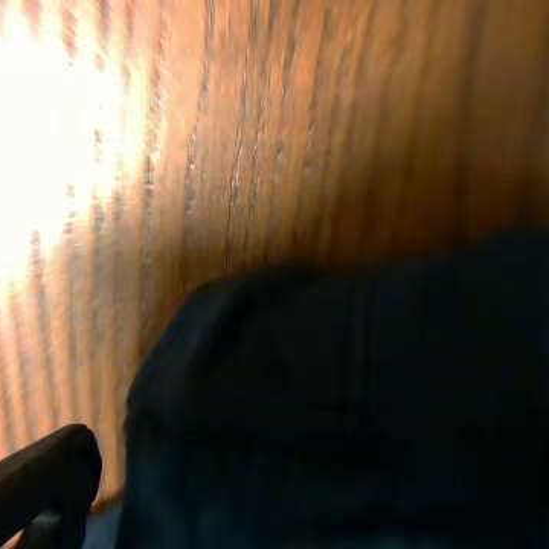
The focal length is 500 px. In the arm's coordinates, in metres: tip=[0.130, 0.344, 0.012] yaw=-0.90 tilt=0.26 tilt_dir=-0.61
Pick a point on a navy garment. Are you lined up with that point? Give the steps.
Navy garment: pixel (356, 403)
Spot straight below the gripper: (330, 450)
Offset right in the picture ≈ 0.004 m
Offset up in the picture ≈ 0.010 m
Picture right, in the arm's axes = (cos(yaw), sin(yaw)) = (cos(-0.90), sin(-0.90)) = (0.622, -0.783)
Picture up, in the arm's axes = (-sin(yaw), cos(yaw)) = (0.783, 0.622)
Move = offset right · picture right + offset up · picture up = 0.004 · (0.622, -0.783) + 0.010 · (0.783, 0.622) = (0.010, 0.003) m
New position = tip + move = (0.130, 0.344) + (0.010, 0.003) = (0.140, 0.347) m
Length of the move = √(0.010² + 0.003²) = 0.010 m
Lined up (within 0.02 m)? 0.010 < 0.02, so yes
